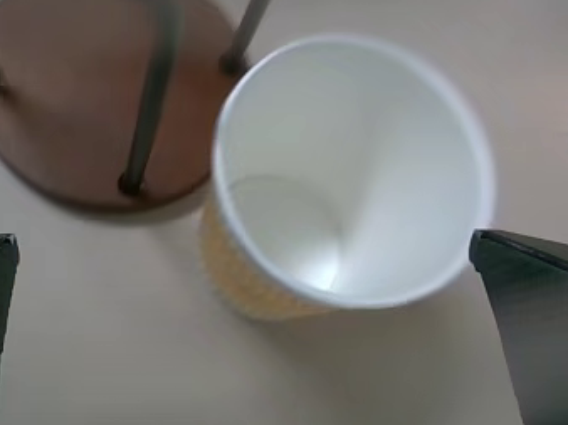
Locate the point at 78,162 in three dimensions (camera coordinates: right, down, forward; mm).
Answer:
(-73, -18, 228)

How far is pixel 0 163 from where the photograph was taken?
0.226m

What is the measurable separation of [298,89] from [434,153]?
44 mm

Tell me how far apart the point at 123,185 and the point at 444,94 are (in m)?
0.109

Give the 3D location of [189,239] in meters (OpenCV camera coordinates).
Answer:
(-0.035, 0.010, 0.242)

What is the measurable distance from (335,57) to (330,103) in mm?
21

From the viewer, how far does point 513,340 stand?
97mm

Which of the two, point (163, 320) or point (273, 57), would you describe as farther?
point (163, 320)

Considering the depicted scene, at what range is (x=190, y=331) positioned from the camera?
232 millimetres

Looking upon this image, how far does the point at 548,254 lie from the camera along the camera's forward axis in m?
0.091

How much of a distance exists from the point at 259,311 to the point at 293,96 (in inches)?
2.83

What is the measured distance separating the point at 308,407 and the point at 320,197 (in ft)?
0.248

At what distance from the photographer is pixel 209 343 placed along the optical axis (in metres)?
0.234

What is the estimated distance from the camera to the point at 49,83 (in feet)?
0.764

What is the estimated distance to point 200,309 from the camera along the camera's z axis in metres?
0.236

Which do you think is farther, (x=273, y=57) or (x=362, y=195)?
(x=362, y=195)

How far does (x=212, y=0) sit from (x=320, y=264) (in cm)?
11.2

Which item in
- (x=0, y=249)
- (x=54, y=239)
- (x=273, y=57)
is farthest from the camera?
(x=54, y=239)

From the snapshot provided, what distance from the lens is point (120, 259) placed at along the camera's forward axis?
0.758 ft

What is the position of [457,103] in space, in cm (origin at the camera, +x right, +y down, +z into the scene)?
(4.8, -3.1, 19.3)

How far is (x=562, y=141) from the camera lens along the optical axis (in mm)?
305

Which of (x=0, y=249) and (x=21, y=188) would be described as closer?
(x=0, y=249)

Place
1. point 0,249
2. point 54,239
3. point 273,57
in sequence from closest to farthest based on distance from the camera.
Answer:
point 0,249
point 273,57
point 54,239
